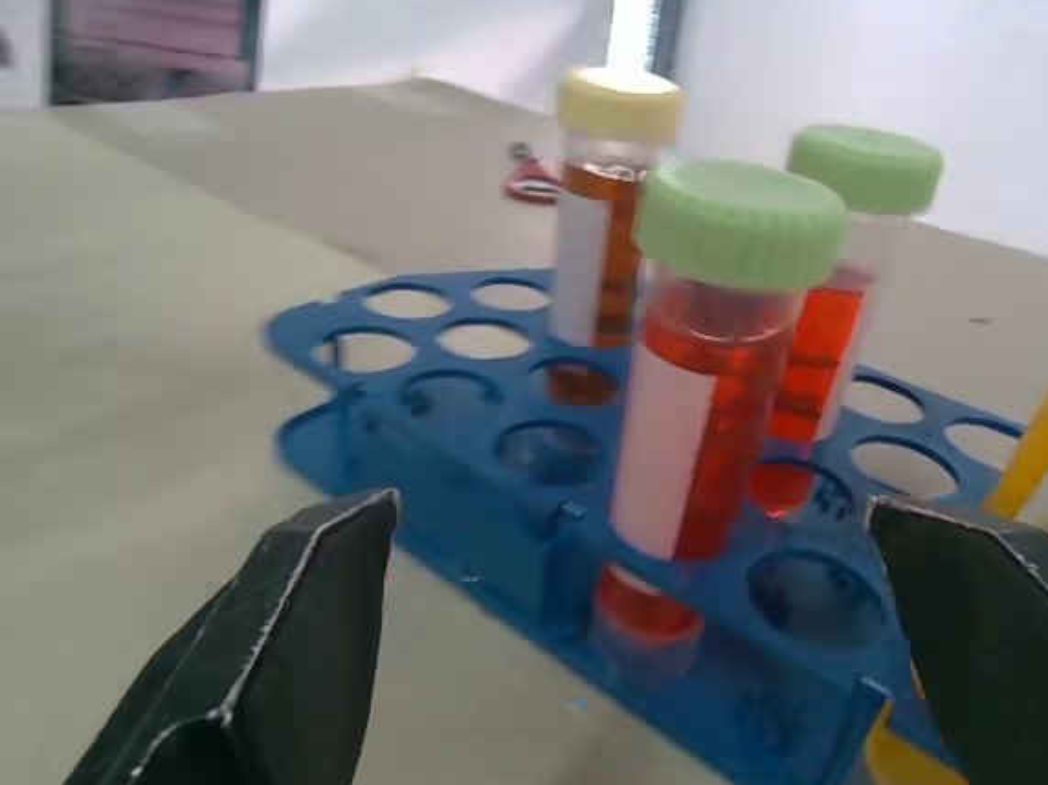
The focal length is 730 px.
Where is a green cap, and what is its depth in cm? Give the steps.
Location: (731, 224)
Edges: (641, 204), (838, 246)
Size in pixels = √((838 - 641)² + (246 - 204)²) = 201 px
Actual size ≈ 3.4 cm
Depth = focal length · actual size / size in pixels = 730 · 3.4 / 201 = 12.3 cm
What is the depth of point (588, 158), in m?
0.195
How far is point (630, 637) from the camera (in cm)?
17.2
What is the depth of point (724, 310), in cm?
12.4
